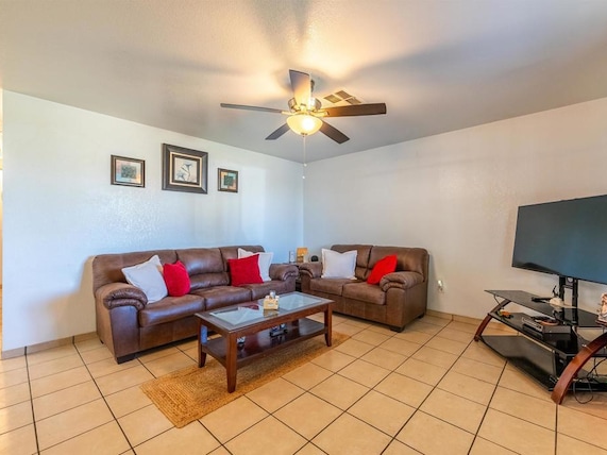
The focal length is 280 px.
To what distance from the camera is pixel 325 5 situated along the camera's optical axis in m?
1.62

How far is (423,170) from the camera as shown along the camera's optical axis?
157 inches

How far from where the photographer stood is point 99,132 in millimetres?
3282

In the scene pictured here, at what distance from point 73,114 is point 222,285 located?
8.31 feet

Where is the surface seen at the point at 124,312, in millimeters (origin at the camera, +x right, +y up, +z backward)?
(-1630, -773, -2632)

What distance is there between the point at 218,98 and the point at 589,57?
10.2ft

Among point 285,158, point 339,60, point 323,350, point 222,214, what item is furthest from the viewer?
point 285,158

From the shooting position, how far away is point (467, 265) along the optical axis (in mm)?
3599

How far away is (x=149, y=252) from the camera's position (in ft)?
11.4

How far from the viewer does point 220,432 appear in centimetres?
173

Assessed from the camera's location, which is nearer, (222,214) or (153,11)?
(153,11)

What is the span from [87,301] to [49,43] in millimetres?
2499

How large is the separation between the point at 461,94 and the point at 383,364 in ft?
8.77

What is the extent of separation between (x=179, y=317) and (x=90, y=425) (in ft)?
3.80

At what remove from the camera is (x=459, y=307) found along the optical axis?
367 centimetres

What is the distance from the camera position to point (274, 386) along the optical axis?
87.2 inches

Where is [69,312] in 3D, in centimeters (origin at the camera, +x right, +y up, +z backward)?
(-251, -91, -311)

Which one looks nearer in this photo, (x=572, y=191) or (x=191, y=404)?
(x=191, y=404)

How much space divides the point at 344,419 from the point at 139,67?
3.05 m

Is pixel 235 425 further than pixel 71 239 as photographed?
No

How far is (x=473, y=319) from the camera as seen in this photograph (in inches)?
140

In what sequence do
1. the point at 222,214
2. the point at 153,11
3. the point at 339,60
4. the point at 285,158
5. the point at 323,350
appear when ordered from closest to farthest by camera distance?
the point at 153,11 → the point at 339,60 → the point at 323,350 → the point at 222,214 → the point at 285,158

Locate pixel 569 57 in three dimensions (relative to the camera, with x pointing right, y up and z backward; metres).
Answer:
(2.02, 1.29, -2.06)
